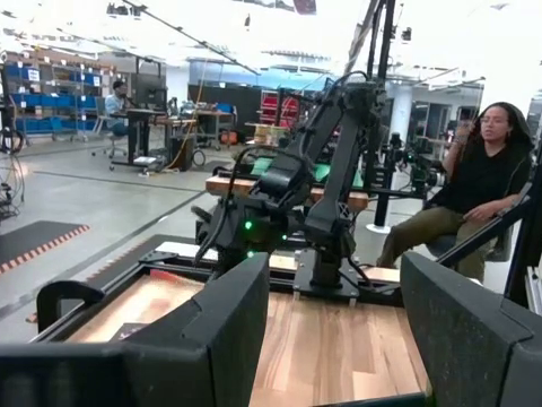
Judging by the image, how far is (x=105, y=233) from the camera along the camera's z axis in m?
3.289

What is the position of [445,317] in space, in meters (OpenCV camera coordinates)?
(0.038, 0.025, 0.076)

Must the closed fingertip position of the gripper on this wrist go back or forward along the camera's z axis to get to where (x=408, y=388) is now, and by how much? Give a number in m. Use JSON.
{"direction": "forward", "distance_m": 0.364}

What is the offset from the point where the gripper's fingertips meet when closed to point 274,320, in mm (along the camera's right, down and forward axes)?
(-12, 179, 514)

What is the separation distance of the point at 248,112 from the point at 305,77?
3.247ft

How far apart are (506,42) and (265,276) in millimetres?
5277

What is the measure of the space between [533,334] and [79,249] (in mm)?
3266

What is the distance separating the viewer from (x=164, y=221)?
3679 millimetres

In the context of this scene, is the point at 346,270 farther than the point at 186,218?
No

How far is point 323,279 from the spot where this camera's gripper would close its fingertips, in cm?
61.6

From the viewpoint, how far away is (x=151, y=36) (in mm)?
5461

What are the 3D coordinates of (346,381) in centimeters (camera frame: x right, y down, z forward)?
(10.2, 24.1, 48.3)

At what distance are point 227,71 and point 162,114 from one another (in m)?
1.156

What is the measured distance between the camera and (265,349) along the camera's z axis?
0.542 meters

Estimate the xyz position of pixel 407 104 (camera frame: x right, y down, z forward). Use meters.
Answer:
(1.857, -1.345, 4.817)

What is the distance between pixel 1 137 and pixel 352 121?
438.6 centimetres

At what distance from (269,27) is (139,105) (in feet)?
7.292

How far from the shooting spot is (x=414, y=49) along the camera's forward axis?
4550mm

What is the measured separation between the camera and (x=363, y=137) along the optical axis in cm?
66.9

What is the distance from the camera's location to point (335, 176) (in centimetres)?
67.2

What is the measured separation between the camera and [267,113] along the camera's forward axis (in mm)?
5343

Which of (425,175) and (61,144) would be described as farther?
(61,144)

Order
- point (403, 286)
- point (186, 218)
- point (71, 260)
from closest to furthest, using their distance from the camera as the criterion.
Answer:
point (403, 286)
point (71, 260)
point (186, 218)

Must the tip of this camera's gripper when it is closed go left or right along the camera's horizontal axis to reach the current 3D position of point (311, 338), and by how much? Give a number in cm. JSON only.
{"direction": "right", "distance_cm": 4.4}

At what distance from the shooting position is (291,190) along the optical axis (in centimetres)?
55.6

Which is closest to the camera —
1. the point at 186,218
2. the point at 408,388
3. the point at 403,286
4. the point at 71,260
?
the point at 403,286

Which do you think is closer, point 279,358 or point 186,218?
point 279,358
